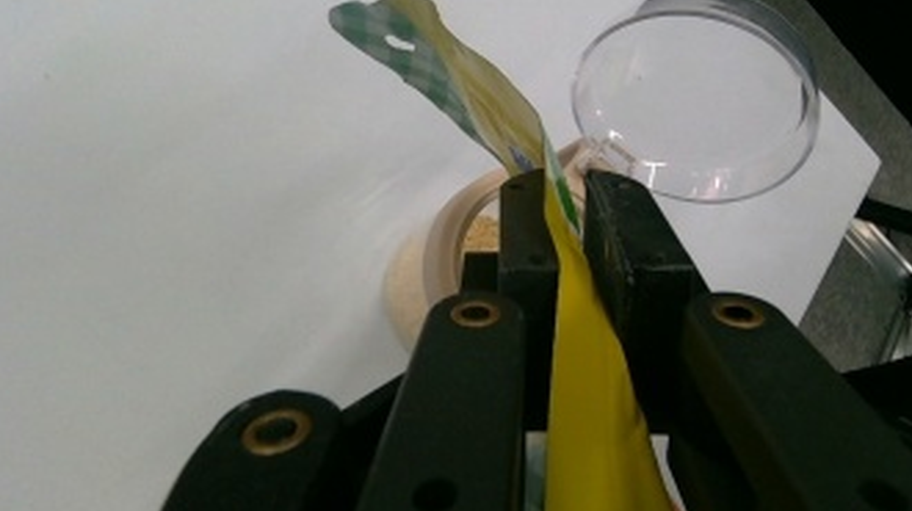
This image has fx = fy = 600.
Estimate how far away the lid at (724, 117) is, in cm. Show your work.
Real span ≈ 7.4 cm
Opposite edges: (626, 20), (785, 178)
Span in pixels = √((785 - 626)² + (178 - 20)²) = 224 px
Depth = focal length · real span / span in pixels = 600 · 7.4 / 224 = 19.8 cm
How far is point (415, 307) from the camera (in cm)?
28.8
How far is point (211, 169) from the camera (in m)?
0.272
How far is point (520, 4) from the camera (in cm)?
35.8
